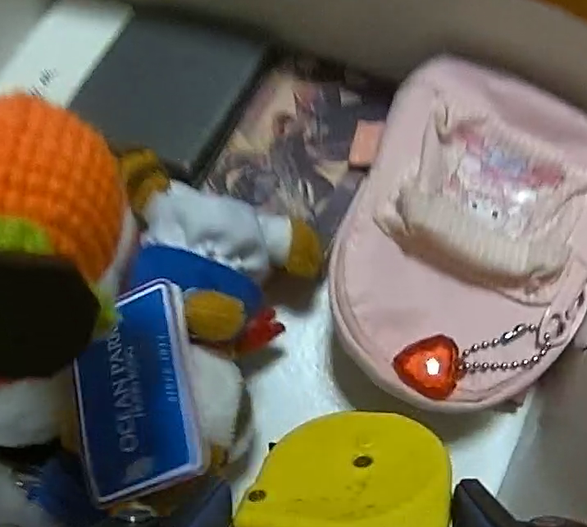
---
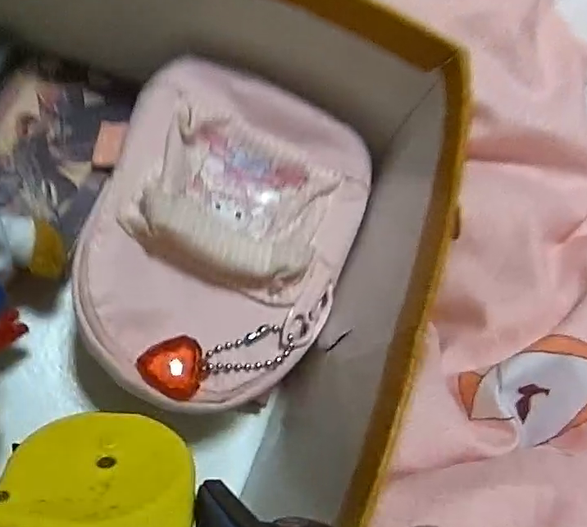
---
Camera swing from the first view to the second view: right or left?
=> right
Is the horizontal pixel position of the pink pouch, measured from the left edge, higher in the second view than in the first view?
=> no
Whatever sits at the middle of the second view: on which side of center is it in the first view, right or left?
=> right
